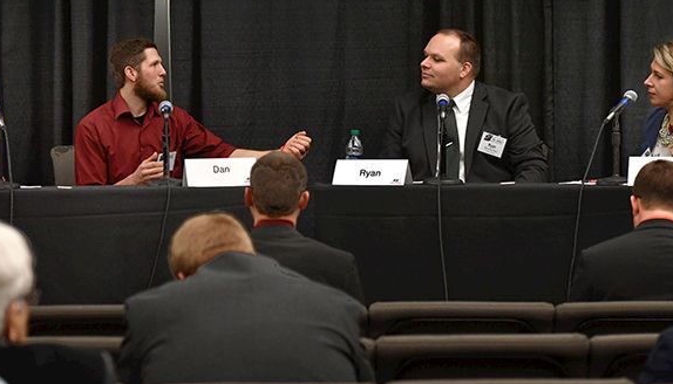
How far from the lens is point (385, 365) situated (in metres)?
4.42

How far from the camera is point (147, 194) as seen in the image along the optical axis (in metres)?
7.91

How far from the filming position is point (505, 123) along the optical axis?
31.7ft

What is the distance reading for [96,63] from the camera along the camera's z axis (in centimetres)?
1092

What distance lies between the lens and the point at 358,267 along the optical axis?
7.99 m

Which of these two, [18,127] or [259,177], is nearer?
[259,177]

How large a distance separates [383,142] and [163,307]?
5758 mm

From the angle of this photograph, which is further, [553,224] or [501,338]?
[553,224]

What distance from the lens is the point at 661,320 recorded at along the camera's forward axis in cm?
494

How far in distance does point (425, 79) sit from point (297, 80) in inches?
39.7

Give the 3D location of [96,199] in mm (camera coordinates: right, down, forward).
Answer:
(-911, 29, 7889)

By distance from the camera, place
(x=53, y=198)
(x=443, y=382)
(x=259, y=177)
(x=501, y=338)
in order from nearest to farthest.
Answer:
(x=443, y=382)
(x=501, y=338)
(x=259, y=177)
(x=53, y=198)

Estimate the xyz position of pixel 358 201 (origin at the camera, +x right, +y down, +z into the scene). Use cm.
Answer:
(8, 4, 802)

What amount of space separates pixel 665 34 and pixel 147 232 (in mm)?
3715

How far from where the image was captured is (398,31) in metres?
10.7

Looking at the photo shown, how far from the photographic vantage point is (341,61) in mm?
10735

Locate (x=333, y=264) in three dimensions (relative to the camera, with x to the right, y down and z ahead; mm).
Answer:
(-8, 209, 6017)

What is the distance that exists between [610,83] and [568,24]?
38 cm

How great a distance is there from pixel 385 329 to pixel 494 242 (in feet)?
9.67

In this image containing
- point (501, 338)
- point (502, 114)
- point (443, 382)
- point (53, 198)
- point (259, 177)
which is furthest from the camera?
point (502, 114)

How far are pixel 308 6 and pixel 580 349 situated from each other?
674cm

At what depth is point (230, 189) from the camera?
7990mm

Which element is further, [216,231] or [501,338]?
[216,231]
